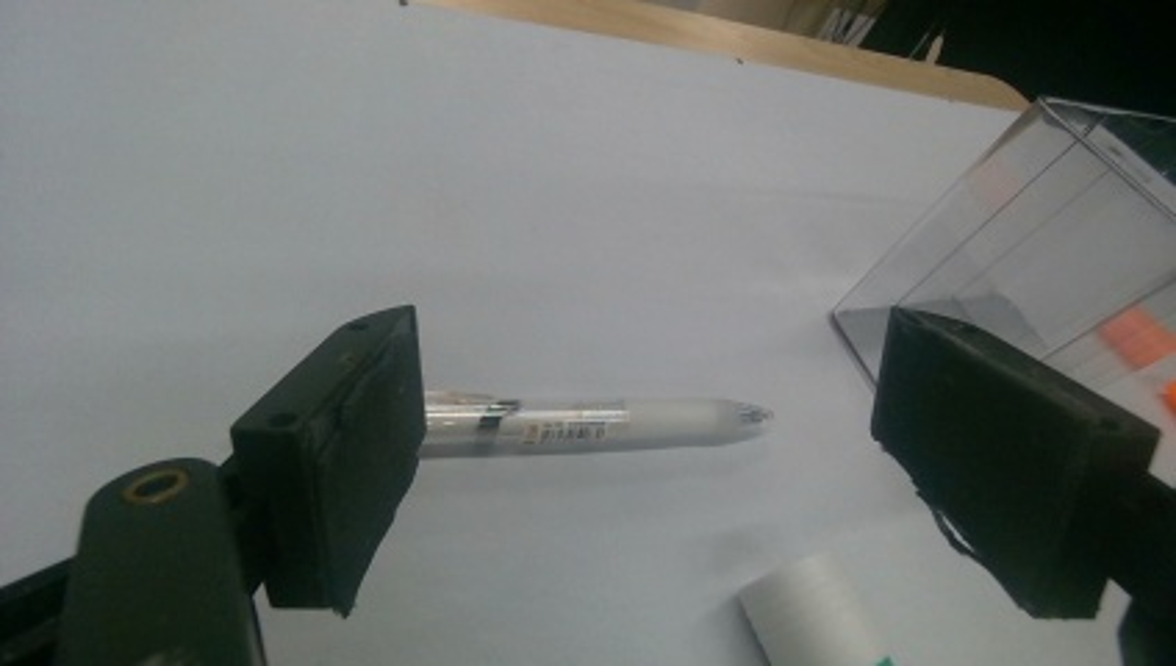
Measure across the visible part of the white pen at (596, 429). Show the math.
True size ~ 1.5 cm
Edges: (596, 400), (596, 450)
Size in the image = 450 - 400 = 50 px
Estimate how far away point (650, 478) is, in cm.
17.3
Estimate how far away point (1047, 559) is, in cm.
7.1
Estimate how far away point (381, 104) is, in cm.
23.6
